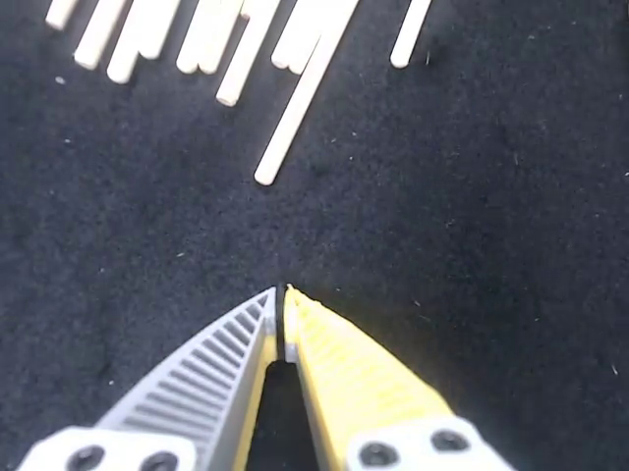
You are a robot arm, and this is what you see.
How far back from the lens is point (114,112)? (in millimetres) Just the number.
144
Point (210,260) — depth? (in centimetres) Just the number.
14.6
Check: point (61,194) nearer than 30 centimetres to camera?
yes
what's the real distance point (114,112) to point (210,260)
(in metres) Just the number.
0.057
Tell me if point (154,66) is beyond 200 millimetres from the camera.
no
